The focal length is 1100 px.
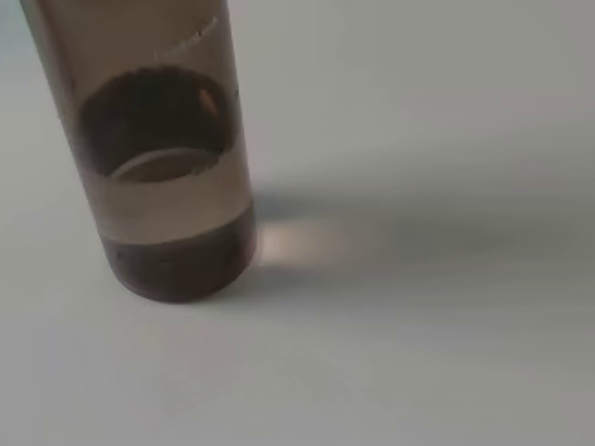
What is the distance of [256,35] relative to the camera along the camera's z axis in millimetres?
565

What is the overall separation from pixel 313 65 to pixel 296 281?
0.436 feet

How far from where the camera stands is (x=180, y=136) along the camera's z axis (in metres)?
0.40

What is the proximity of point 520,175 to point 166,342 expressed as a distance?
0.17 m

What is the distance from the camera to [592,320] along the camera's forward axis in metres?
0.44

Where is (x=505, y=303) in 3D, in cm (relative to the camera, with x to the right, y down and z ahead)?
(8.6, 3.3, 45.1)

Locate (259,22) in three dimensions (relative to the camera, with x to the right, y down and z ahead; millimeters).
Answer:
(-19, -103, 571)

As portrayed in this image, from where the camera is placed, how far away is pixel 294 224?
486mm

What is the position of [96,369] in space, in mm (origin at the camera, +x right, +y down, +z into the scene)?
(-78, 57, 446)

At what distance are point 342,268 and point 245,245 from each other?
1.66 inches

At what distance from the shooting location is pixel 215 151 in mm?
417

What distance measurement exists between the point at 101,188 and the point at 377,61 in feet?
0.60

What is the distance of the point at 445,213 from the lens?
0.48 meters

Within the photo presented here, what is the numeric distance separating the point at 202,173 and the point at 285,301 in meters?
0.07

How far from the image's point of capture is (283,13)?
0.57 metres

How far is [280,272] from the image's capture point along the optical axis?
470mm

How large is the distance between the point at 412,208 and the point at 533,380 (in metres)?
0.10

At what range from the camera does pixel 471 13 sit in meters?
0.57

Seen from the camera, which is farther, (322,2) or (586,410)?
(322,2)
